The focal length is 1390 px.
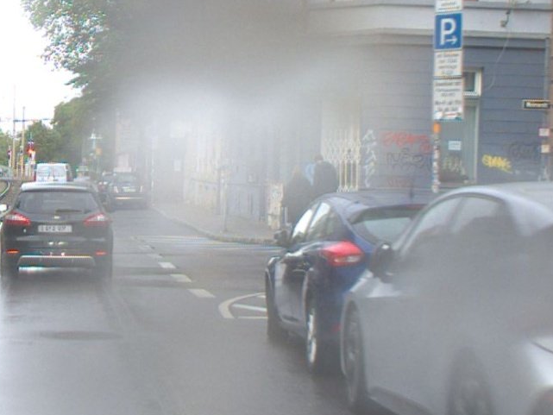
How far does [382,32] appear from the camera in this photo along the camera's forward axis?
33.9 meters

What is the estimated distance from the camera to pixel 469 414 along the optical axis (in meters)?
7.18

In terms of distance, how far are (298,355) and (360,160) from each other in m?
22.3

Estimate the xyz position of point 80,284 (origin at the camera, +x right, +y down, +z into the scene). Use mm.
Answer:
(-3006, 1132, 21284)

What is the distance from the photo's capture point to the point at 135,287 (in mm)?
20897

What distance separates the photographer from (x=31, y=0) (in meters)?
74.9

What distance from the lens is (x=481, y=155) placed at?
34.5 metres

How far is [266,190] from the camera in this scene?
4188cm

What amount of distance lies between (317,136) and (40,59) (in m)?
41.3

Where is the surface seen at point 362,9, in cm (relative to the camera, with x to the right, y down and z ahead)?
(206, -459, 3424)

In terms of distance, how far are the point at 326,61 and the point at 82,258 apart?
14985mm

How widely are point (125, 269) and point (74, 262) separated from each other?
0.91 meters

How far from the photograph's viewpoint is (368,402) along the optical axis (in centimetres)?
966

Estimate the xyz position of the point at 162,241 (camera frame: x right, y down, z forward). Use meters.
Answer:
(-2.89, 0.81, 35.52)

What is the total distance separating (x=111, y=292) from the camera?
19.6 meters

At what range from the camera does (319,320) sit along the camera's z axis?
11.8 m
